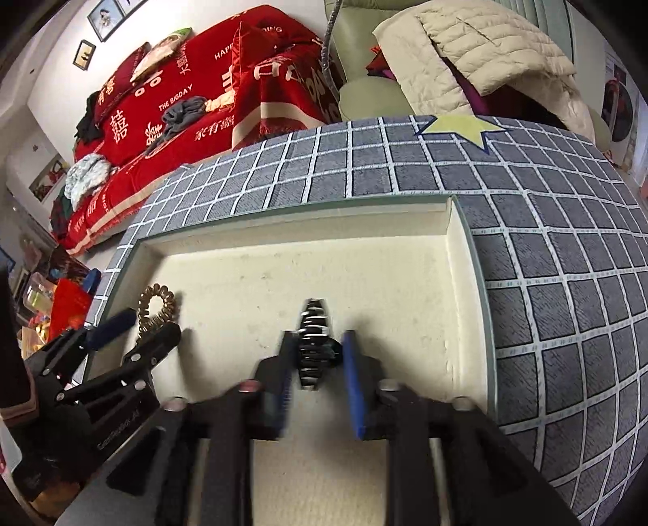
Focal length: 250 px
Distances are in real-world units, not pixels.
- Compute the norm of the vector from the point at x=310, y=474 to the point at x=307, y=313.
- That's roughly 9 cm.
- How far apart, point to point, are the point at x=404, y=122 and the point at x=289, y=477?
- ~35 cm
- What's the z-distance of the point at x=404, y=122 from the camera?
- Around 24 cm.
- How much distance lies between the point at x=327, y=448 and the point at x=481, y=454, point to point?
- It comes to 9 cm.
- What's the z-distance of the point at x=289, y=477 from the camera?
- It's roughly 10 cm from the lens.
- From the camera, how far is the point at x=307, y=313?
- That's 12 cm.
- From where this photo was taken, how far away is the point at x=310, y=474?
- It's roughly 10 cm from the lens.
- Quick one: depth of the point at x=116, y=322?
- The point at x=116, y=322 sits about 16 cm away.
